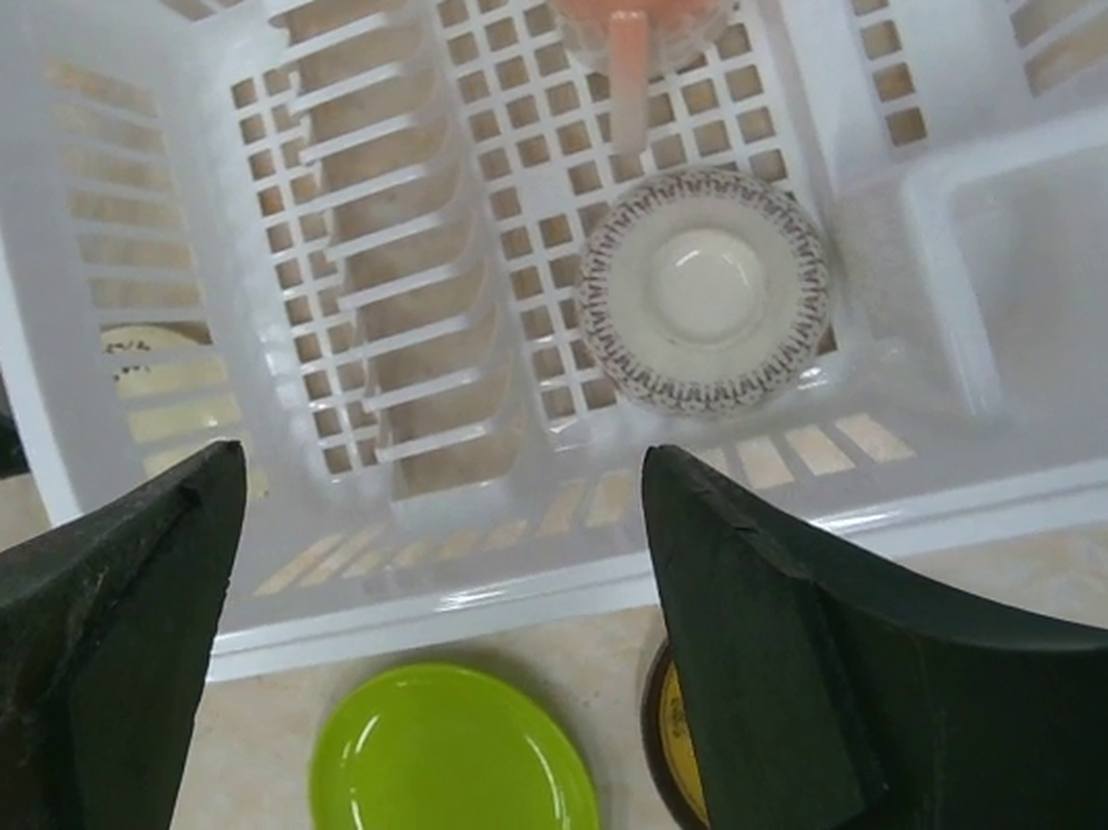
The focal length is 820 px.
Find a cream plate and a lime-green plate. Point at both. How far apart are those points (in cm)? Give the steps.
Cream plate: at (703, 292), depth ≈ 31.6 cm
Lime-green plate: at (435, 746), depth ≈ 41.3 cm
Gap in the image plane ≈ 25.1 cm
Depth gap = 41.3 - 31.6 = 9.7 cm
Distance = sqrt(gap in the image plane^2 + depth gap^2) = sqrt(25.1^2 + 9.7^2) = 26.9 cm
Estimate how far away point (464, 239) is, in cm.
39.5
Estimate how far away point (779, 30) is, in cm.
36.0
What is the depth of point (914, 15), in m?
0.35
